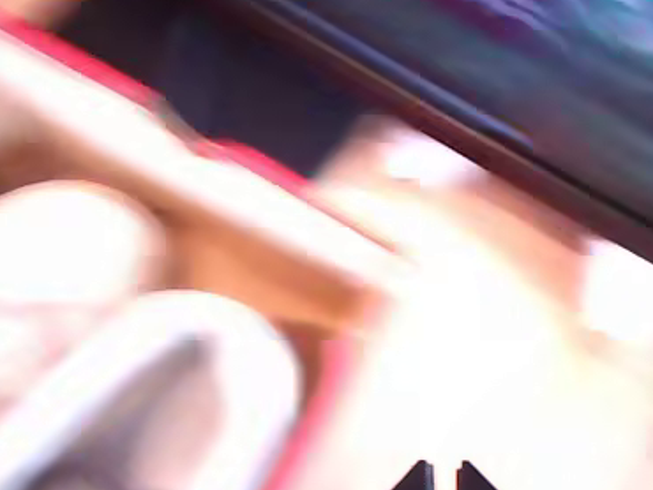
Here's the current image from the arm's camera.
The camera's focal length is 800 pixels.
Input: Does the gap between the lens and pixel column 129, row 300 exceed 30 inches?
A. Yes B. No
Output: B
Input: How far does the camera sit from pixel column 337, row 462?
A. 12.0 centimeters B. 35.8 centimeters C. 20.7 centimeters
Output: B
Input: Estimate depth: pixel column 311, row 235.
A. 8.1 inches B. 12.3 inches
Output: B
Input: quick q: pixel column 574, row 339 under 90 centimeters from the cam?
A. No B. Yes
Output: B
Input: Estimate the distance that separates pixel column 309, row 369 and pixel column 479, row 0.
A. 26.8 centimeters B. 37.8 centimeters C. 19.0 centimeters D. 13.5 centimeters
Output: C
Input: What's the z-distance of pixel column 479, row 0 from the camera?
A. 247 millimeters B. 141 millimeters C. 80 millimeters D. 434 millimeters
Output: A
